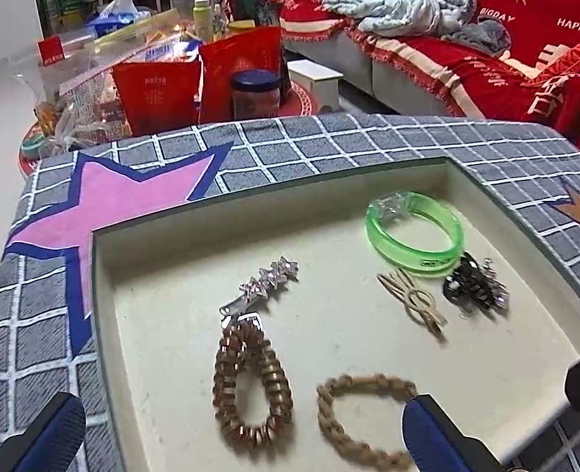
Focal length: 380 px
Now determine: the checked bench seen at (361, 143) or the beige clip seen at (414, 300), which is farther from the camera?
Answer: the checked bench
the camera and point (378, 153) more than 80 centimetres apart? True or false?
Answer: false
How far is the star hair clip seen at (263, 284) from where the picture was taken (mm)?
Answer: about 227 millimetres
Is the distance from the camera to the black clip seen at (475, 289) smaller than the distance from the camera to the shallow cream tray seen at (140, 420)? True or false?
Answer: false
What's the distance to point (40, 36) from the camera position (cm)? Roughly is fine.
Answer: about 329 centimetres
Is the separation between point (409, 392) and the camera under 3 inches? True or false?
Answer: false
